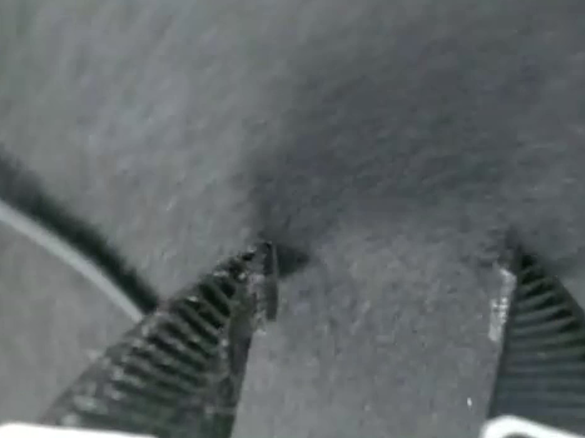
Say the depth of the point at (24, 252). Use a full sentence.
From where the picture was taken, the point at (24, 252) is about 0.120 metres away.

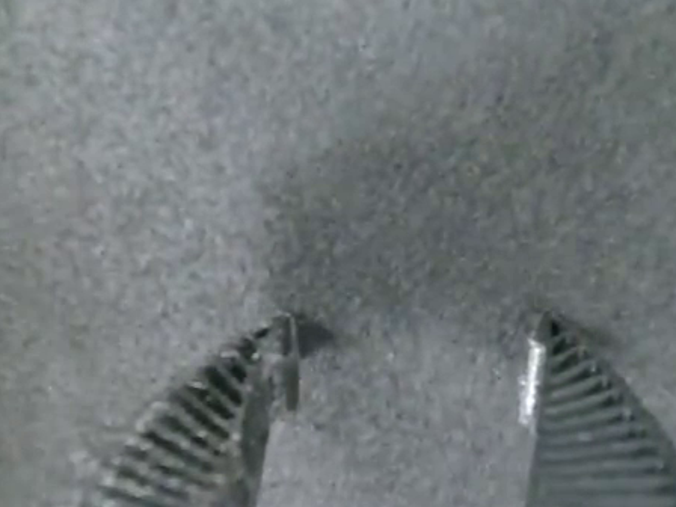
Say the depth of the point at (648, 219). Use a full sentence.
From where the picture was taken, the point at (648, 219) is about 0.110 metres away.

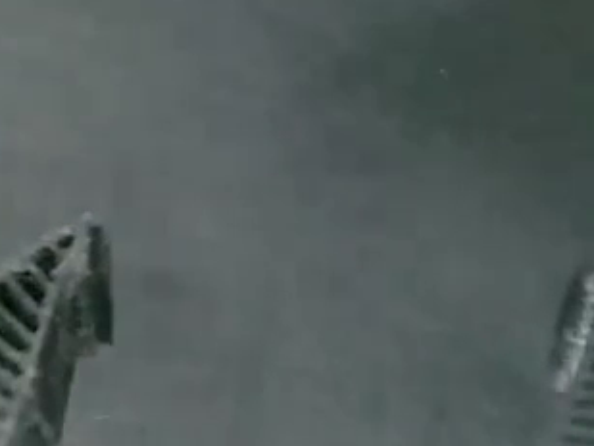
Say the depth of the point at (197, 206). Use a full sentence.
From where the picture was taken, the point at (197, 206) is about 0.202 metres away.

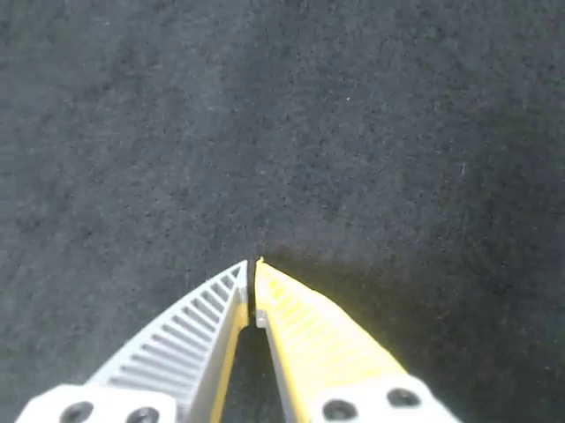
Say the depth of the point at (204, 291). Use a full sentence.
From where the picture was taken, the point at (204, 291) is about 0.110 metres away.

